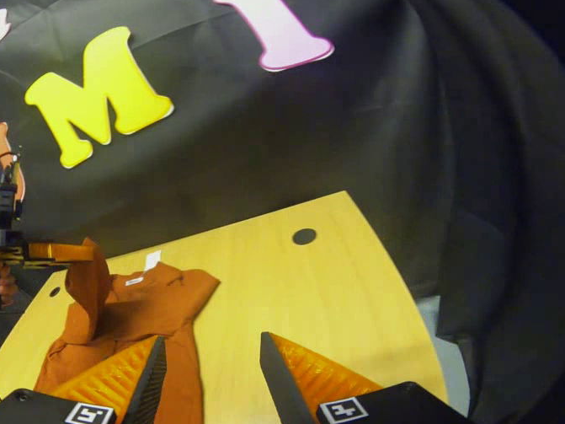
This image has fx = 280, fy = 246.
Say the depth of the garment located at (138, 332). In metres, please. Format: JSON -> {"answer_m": 0.418}
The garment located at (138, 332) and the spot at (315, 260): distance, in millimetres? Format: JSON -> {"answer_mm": 388}
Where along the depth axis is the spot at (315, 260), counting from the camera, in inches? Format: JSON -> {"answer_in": 21.1}
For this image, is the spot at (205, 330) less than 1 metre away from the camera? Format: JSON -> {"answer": true}
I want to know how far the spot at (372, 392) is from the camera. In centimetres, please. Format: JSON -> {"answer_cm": 7.5}
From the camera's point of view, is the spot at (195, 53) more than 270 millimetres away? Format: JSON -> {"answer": true}
